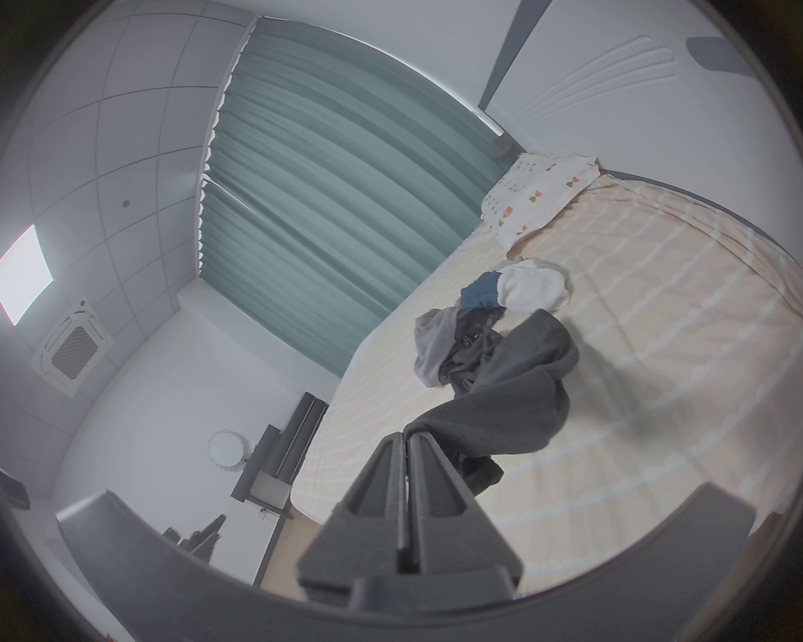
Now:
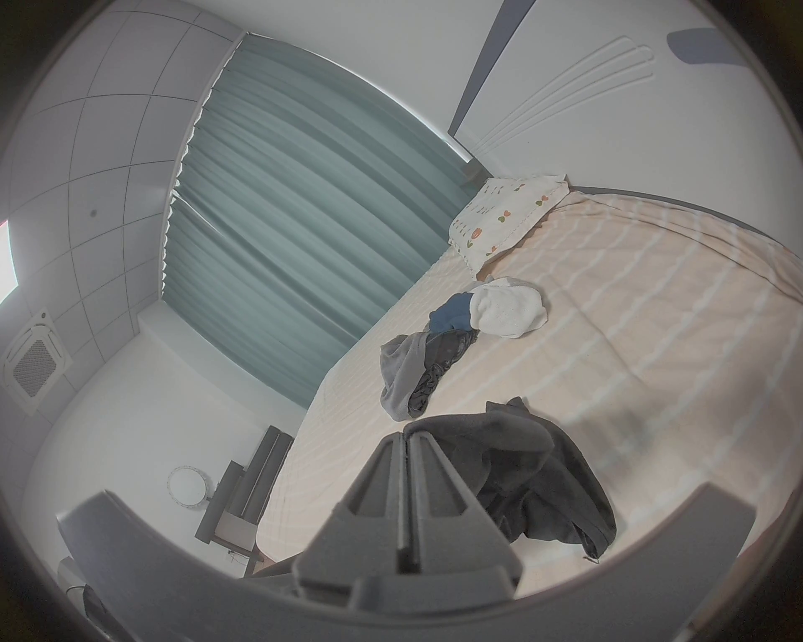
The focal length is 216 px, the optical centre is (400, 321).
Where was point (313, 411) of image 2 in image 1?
[347, 378]
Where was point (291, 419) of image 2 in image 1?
[327, 386]
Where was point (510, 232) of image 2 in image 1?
[540, 212]
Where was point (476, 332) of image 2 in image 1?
[503, 309]
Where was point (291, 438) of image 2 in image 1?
[326, 404]
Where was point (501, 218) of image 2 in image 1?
[532, 198]
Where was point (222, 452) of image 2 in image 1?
[260, 417]
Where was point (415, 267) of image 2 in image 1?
[447, 241]
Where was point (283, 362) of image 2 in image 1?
[318, 332]
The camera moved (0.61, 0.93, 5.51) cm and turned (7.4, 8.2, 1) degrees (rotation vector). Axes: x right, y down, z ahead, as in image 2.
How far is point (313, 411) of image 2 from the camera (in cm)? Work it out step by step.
Same point in image 1: (347, 378)
Lens distortion: too large to triangulate
Depth by eye ≈ 143.6 cm
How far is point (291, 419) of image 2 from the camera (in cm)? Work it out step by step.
Same point in image 1: (327, 386)
Lens distortion: too large to triangulate
Depth by eye ≈ 261.0 cm
